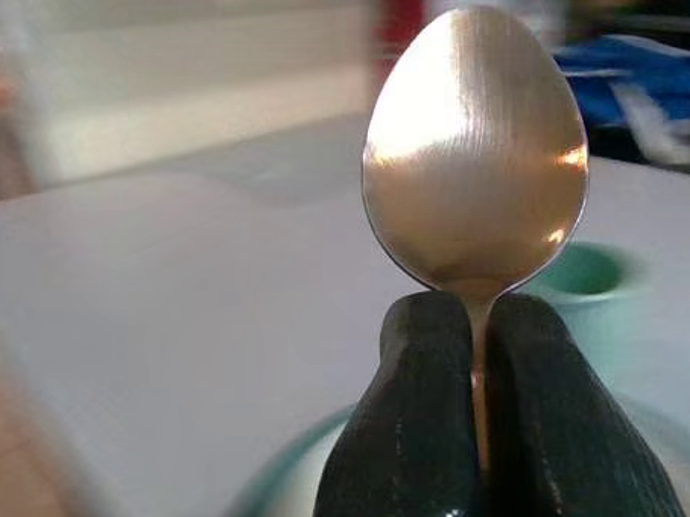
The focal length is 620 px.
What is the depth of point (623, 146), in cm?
86.5
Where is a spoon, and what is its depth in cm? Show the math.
Position in the image: (477, 151)
Opposite edges: (362, 190), (550, 261)
Size in the image = sqrt((550 - 362)^2 + (261 - 190)^2) = 201 px
Actual size ≈ 3.9 cm
Depth = focal length * actual size / size in the image = 620 * 3.9 / 201 = 12.0 cm
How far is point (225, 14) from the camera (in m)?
0.868
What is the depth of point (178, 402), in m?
0.375
